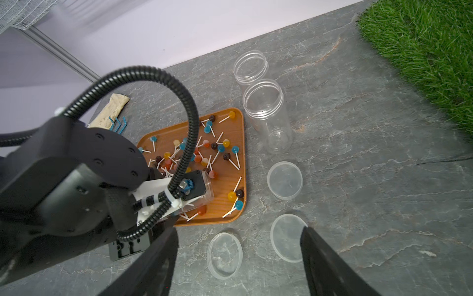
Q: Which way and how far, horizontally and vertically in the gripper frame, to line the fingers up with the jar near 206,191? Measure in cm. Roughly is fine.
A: 4 cm to the left, then 4 cm down
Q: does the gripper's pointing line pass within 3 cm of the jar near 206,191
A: no
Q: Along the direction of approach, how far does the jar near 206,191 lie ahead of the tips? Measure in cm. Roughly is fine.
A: 8 cm
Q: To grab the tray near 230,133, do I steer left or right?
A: left
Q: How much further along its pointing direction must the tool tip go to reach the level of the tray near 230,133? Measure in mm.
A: 267 mm
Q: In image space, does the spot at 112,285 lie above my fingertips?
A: no
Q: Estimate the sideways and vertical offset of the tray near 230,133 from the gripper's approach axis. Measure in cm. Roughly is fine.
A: 2 cm to the left, then 5 cm down
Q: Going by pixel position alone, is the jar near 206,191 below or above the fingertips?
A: above
